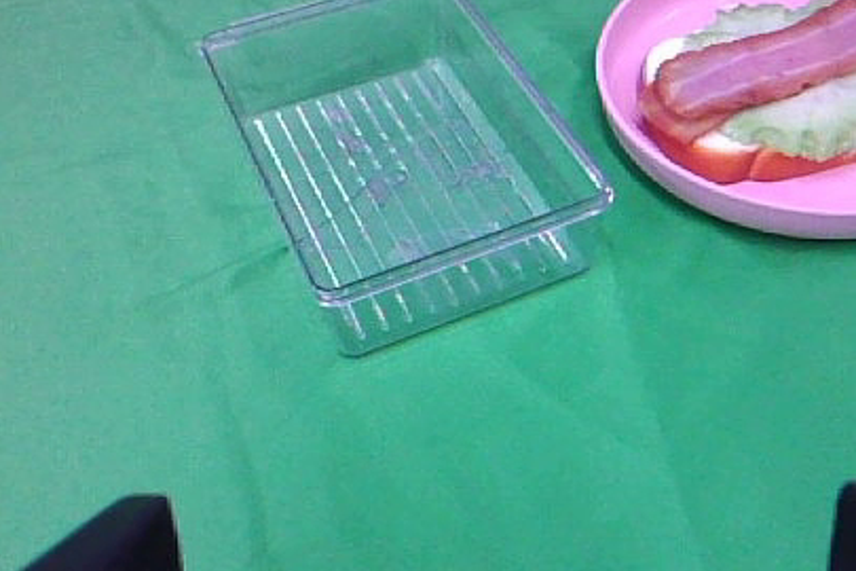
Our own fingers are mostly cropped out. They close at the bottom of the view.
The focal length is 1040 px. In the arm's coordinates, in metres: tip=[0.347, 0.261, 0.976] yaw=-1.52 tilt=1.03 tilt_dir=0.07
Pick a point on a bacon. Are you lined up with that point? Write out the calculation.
Bacon: pixel (704, 85)
Where the gripper would land, going straight down: below the picture
Offset right in the picture ≈ 0.096 m
Offset up in the picture ≈ 0.339 m
Picture right, in the arm's axes = (cos(yaw), sin(yaw)) = (cos(-1.52), sin(-1.52)) = (0.051, -0.999)
Picture up, in the arm's axes = (-sin(yaw), cos(yaw)) = (0.999, 0.051)
Move = offset right * picture right + offset up * picture up = 0.096 * (0.051, -0.999) + 0.339 * (0.999, 0.051) = (0.344, -0.079) m
New position = tip + move = (0.347, 0.261) + (0.344, -0.079) = (0.691, 0.182) m
Distance to move = sqrt(0.344^2 + (-0.079)^2) = 0.353 m
Lined up (within 0.02 m)? 0.353 >= 0.02, so no
